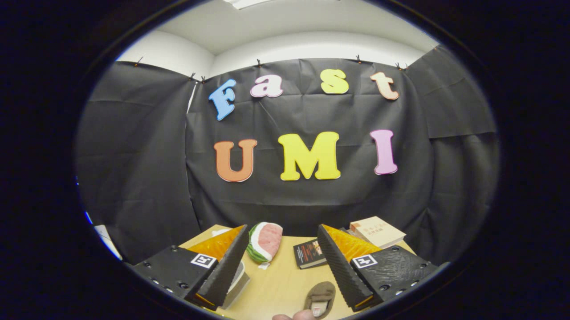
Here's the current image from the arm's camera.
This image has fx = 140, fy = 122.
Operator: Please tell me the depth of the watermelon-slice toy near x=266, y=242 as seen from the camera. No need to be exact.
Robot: 521 mm
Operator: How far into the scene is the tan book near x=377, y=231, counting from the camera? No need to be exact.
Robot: 470 mm
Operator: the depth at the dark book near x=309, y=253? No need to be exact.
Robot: 491 mm
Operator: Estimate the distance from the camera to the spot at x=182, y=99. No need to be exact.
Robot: 859 mm
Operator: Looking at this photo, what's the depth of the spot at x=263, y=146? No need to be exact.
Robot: 878 mm
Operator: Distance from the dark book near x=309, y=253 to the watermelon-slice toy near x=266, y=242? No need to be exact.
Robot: 193 mm
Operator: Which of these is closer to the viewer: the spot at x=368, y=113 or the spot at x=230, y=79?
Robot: the spot at x=368, y=113
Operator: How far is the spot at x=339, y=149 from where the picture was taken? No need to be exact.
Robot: 789 mm
